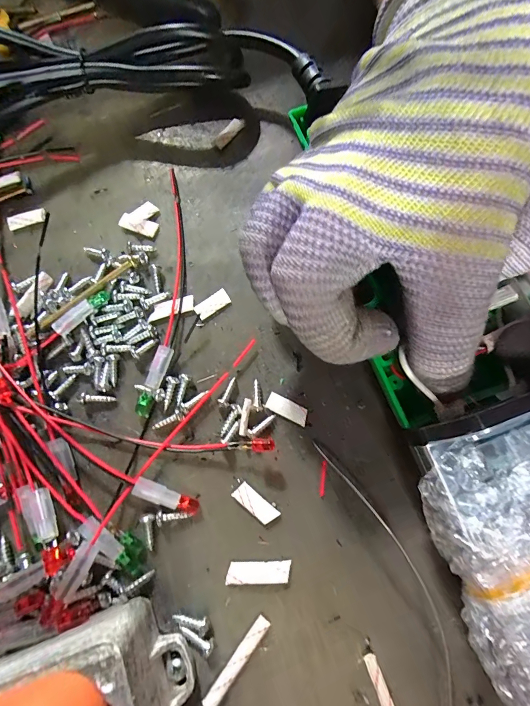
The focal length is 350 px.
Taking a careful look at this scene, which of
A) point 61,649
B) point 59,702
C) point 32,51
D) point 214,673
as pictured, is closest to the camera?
point 59,702

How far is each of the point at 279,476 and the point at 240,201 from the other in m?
0.133

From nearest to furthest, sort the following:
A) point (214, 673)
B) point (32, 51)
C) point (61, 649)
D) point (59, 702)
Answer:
point (59, 702) → point (61, 649) → point (214, 673) → point (32, 51)

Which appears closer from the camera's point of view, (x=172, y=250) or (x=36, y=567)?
(x=36, y=567)

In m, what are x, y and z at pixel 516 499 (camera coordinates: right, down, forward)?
(0.080, 0.047, 0.110)

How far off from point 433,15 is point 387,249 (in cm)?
7.8

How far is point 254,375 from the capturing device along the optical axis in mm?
156

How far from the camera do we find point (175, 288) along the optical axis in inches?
6.48

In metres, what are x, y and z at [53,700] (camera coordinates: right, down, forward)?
(-0.051, 0.085, 0.084)

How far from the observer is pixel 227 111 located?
18.5 centimetres

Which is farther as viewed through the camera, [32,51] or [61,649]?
[32,51]

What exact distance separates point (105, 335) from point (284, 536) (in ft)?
0.380

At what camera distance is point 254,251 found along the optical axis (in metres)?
0.111

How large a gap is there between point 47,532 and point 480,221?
17.1cm

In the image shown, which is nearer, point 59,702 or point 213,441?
point 59,702

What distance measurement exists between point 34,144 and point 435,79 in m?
0.193

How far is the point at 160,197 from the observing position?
175 millimetres

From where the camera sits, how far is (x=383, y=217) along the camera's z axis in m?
0.094

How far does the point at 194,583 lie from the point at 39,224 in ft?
0.587

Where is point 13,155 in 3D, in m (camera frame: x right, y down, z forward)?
(-0.129, -0.102, 0.177)

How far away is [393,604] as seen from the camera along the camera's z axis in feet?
0.439

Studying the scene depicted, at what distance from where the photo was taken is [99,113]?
18.5 centimetres

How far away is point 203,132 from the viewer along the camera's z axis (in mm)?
185
